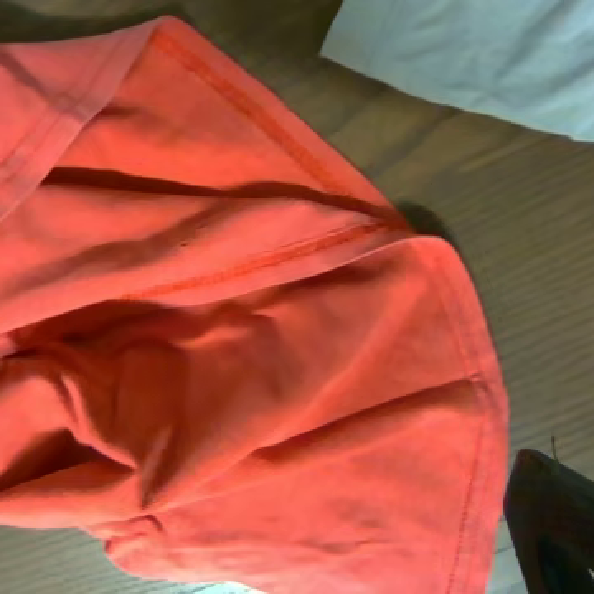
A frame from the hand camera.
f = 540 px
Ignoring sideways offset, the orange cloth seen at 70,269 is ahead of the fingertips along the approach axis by 11.7 cm.
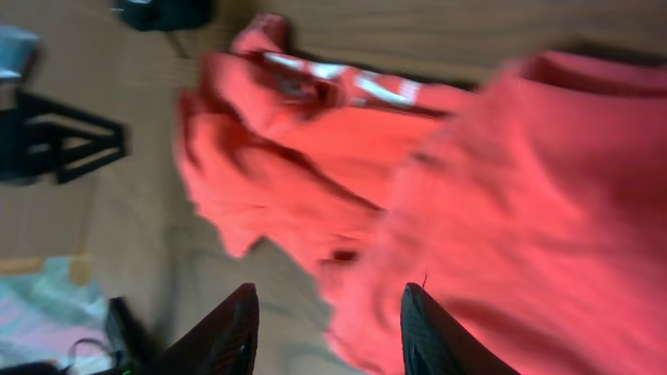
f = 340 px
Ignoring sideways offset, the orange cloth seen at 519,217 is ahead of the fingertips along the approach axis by 6.8 cm.
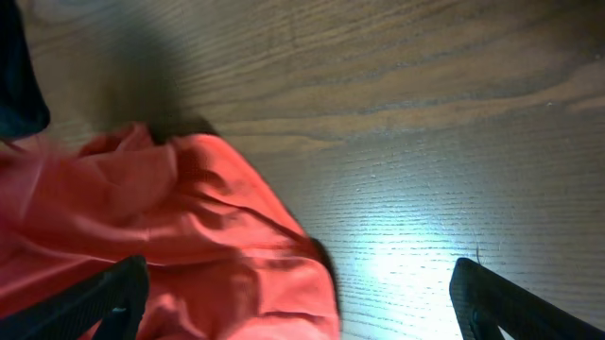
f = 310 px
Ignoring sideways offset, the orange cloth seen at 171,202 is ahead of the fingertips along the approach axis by 18.7 cm.
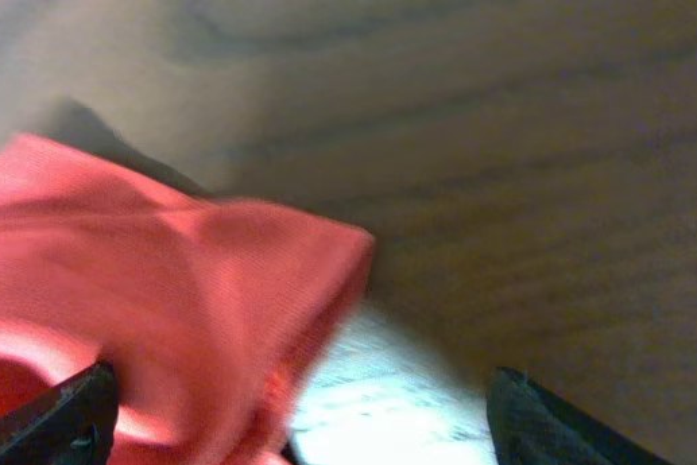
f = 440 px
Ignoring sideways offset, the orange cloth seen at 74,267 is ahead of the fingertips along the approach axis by 2.2 cm.
